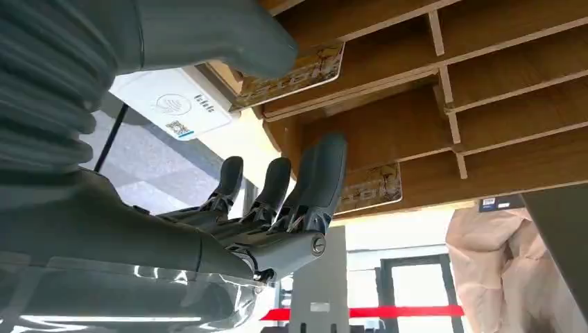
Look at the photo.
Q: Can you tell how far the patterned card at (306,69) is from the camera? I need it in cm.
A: 13.7
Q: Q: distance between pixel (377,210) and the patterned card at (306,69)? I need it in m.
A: 0.107
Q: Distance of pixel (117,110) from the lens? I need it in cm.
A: 157.4
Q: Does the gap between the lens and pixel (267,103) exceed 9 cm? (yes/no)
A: Yes.
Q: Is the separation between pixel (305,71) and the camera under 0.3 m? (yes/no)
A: Yes.
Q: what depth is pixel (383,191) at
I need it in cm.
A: 16.2
